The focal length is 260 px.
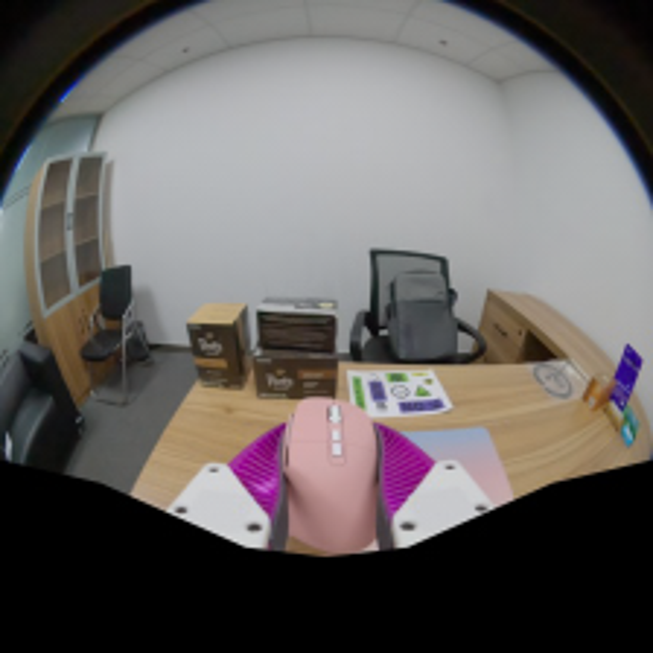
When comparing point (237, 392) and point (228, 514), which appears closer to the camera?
point (228, 514)

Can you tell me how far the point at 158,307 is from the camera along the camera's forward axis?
5.737 feet

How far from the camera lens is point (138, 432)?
1.10 meters

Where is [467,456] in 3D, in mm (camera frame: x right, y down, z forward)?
(233, 215, 331)

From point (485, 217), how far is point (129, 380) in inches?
114.37

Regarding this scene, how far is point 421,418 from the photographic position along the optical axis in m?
0.42

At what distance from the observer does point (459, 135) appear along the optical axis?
115.1cm

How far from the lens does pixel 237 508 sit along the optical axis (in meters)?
0.07

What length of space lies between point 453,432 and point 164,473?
1.595ft

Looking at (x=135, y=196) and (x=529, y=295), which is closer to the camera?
(x=529, y=295)

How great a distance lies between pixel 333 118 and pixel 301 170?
42.6 cm

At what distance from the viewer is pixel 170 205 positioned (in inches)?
55.82

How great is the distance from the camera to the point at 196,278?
5.415ft

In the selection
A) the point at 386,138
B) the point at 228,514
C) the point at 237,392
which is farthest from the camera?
the point at 386,138

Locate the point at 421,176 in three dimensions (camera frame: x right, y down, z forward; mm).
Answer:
(594, -940, 1324)

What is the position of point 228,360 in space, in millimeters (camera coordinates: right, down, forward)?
(-182, 64, 448)

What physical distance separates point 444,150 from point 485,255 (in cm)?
78.8

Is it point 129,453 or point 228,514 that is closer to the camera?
point 228,514

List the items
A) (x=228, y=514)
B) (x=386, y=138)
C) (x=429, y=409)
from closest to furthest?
(x=228, y=514) < (x=429, y=409) < (x=386, y=138)

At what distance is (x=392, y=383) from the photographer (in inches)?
20.29

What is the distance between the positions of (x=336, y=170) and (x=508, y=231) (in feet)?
4.26

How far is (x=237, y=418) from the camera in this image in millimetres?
413

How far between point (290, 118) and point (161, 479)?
1790 mm
